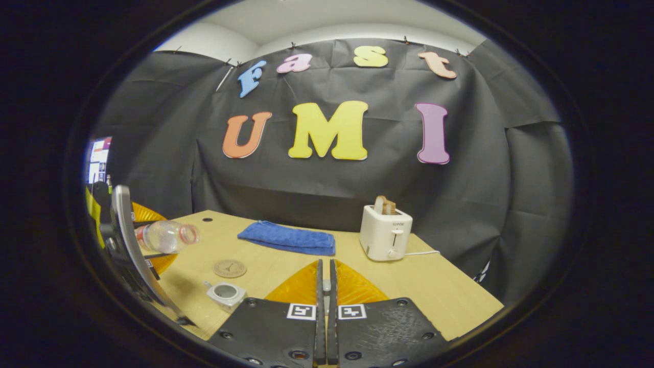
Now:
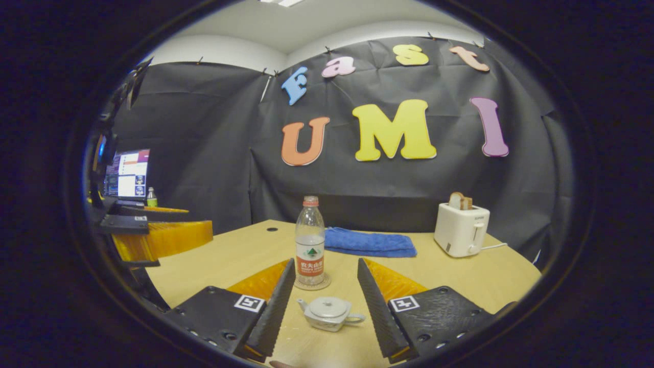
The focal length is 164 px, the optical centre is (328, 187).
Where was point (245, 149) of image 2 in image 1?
[192, 139]
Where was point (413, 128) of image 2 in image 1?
[348, 129]
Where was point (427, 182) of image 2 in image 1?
[354, 183]
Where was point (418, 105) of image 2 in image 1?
[358, 107]
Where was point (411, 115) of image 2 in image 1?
[348, 116]
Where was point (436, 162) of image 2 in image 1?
[366, 164]
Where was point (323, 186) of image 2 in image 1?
[255, 179]
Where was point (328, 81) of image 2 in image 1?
[280, 77]
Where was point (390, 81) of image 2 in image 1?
[339, 81]
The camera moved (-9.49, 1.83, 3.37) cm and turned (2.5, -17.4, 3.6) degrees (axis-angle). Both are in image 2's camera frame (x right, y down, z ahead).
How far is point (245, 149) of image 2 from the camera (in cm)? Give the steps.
In image 1: (192, 139)
Lens distortion: too large to triangulate
Depth by eye: about 103.1 cm
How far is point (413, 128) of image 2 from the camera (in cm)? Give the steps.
In image 1: (348, 129)
Lens distortion: too large to triangulate
Depth by eye: about 58.7 cm
